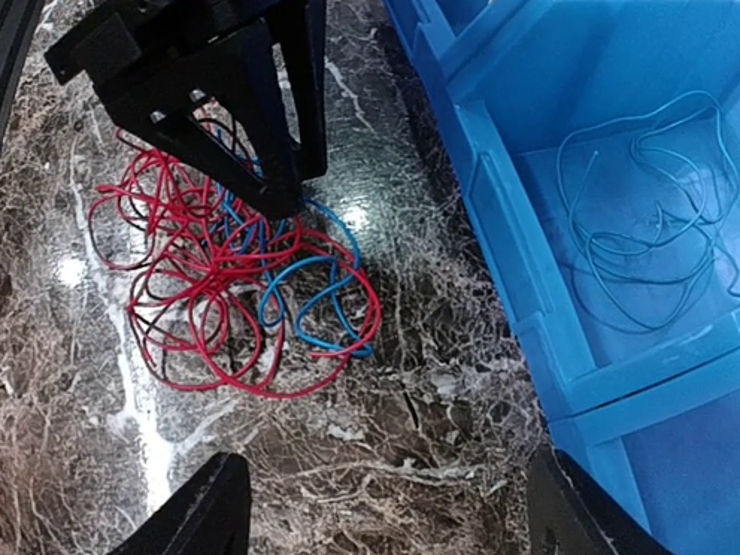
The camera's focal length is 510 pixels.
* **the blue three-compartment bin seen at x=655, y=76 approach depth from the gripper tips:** 7.5 inches
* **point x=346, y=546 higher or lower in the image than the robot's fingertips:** lower
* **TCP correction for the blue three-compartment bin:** 5.6 inches to the right, 2.1 inches up
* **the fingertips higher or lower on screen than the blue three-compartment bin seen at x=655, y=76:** lower
